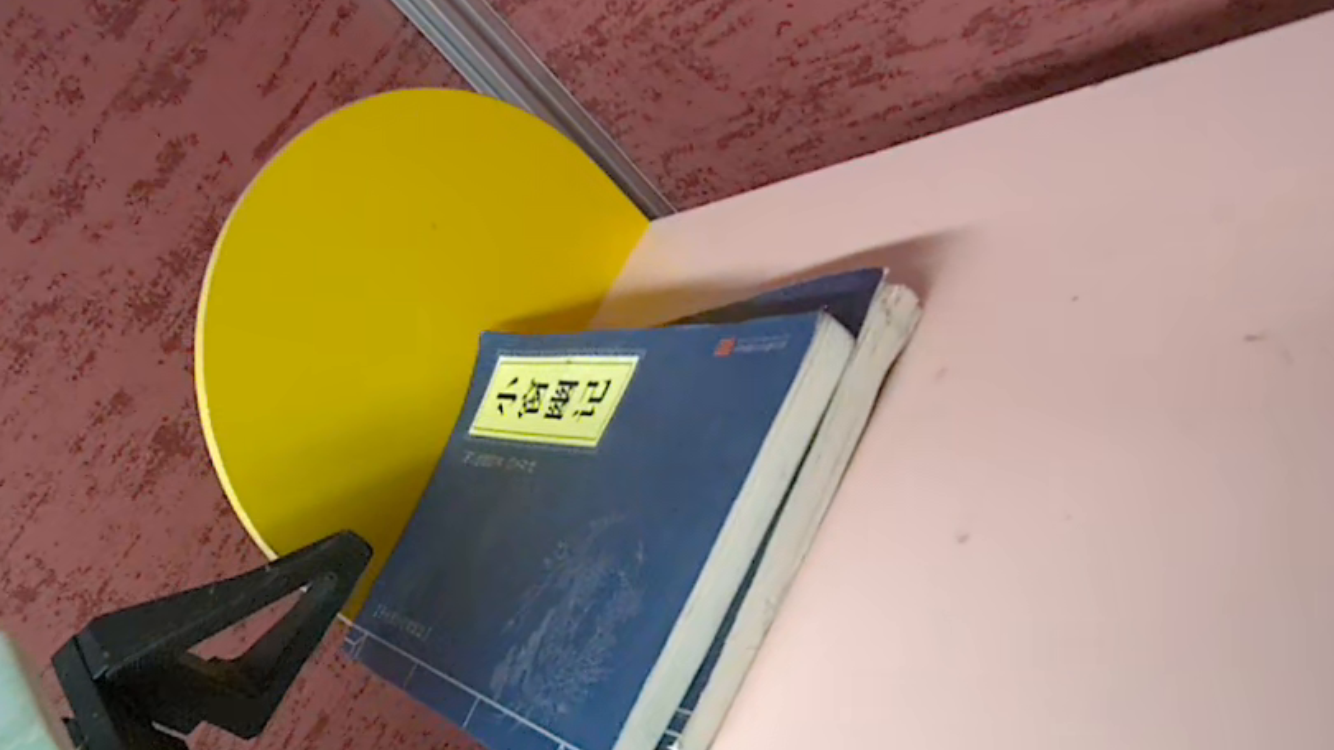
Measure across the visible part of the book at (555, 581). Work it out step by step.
Physical size ≈ 12.6 cm
Edges: (479, 741), (678, 325)
Size in pixels = √((678 − 479)² + (741 − 325)²) = 461 px
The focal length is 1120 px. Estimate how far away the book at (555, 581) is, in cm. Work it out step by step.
Distance = focal length × physical size / size in pixels = 1120 × 12.6 / 461 = 30.6 cm
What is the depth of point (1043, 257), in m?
0.27
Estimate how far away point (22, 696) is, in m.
0.22
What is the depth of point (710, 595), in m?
0.27
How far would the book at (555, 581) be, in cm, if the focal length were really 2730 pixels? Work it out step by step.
Distance = focal length × physical size / size in pixels = 2730 × 12.6 / 461 = 74.6 cm
